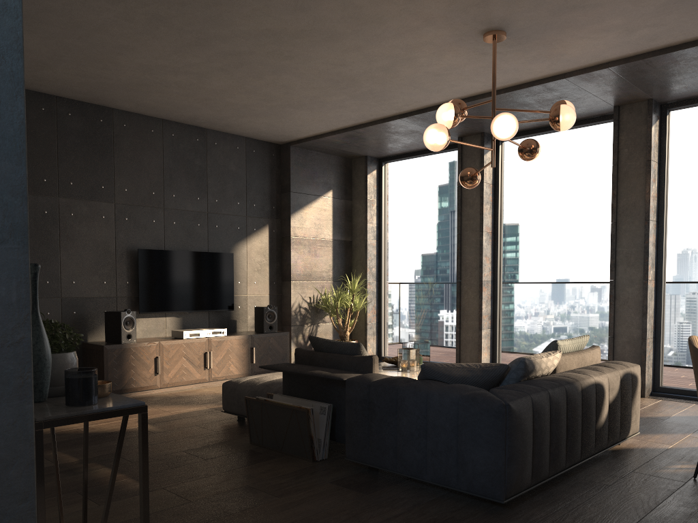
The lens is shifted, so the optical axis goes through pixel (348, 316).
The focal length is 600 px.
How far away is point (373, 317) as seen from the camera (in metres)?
8.86

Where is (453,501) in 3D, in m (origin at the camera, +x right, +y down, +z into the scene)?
(0.56, 0.98, 3.20)

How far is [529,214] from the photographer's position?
7.26 metres

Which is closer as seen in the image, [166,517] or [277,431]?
[166,517]

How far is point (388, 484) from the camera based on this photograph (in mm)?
3473

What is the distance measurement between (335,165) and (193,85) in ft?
10.4

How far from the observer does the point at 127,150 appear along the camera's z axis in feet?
21.7

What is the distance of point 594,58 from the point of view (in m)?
5.07

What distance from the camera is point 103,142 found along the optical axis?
21.1 ft

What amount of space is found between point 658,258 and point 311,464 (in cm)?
448

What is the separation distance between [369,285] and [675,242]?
158 inches

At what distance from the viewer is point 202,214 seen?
24.0 ft

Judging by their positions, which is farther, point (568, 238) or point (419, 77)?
point (568, 238)

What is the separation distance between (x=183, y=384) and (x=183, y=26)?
3662 millimetres

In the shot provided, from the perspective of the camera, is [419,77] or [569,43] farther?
[419,77]

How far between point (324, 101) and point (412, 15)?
2105 mm

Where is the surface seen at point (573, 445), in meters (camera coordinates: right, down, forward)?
(1.31, 0.75, 3.50)

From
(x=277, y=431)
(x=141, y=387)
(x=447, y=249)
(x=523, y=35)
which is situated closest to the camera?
(x=277, y=431)

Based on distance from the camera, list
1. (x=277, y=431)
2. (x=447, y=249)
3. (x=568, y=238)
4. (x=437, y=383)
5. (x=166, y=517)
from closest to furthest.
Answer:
1. (x=166, y=517)
2. (x=437, y=383)
3. (x=277, y=431)
4. (x=568, y=238)
5. (x=447, y=249)

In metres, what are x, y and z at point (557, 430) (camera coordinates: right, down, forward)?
(1.16, 0.63, 3.34)

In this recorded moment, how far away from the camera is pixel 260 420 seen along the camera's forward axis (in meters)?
4.24

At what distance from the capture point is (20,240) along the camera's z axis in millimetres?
1359

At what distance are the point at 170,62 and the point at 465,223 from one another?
398 cm
